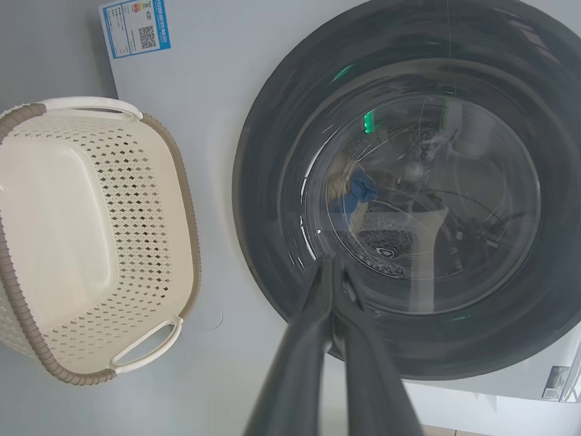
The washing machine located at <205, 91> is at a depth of 35.0 centimeters.
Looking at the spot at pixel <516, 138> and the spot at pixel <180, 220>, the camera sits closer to the spot at pixel <516, 138>.
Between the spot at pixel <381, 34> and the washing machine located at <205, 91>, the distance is 20.3 centimeters.
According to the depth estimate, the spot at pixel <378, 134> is 33.6 centimeters from the camera.
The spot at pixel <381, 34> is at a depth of 27.0 centimeters.
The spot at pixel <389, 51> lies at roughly 27.8 centimeters from the camera.
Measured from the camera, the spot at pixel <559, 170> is 26.5 centimeters away.
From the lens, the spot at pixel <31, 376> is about 47.3 centimeters away.
